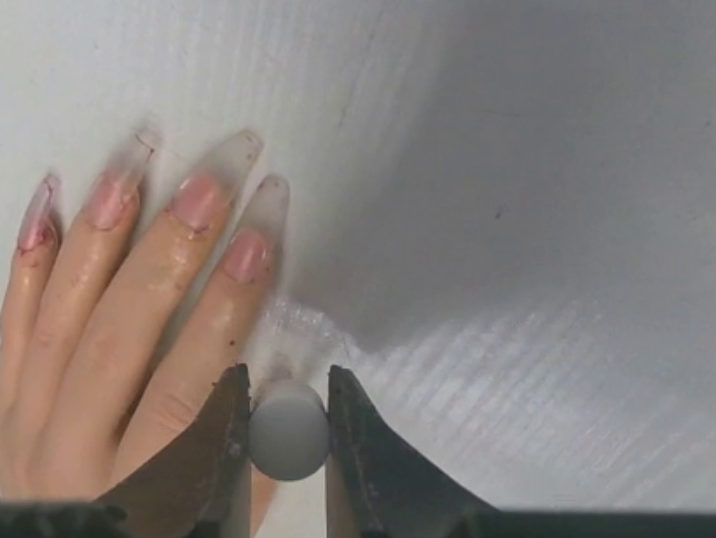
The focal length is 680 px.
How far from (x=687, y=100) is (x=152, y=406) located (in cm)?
12.3

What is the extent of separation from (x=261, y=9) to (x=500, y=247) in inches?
2.41

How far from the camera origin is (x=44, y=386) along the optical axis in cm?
16.9

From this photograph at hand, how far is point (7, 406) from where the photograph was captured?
18.3cm

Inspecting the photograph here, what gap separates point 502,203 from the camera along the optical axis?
12.5cm

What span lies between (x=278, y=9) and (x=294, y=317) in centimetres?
6.7

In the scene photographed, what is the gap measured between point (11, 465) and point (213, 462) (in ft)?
0.417

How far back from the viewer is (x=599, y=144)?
0.376 feet

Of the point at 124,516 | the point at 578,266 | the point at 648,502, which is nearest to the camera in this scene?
the point at 124,516

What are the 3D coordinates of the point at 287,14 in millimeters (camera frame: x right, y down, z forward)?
(-13, -44, 121)

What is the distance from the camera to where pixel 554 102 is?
0.114 meters

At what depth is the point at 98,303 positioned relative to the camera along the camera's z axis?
15.7cm

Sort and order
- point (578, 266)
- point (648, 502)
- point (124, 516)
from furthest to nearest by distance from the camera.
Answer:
point (648, 502), point (578, 266), point (124, 516)

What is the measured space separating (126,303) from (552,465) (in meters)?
0.102

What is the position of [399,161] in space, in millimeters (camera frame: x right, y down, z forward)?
(7, -20, 128)

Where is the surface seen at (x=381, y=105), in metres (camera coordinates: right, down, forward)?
(0.004, -0.029, 0.124)

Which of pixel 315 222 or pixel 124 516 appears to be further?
pixel 315 222

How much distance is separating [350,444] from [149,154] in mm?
80

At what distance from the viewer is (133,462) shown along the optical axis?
0.532 ft

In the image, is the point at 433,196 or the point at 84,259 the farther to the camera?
the point at 84,259

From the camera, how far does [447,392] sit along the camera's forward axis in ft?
0.501

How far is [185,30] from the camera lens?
12.9cm
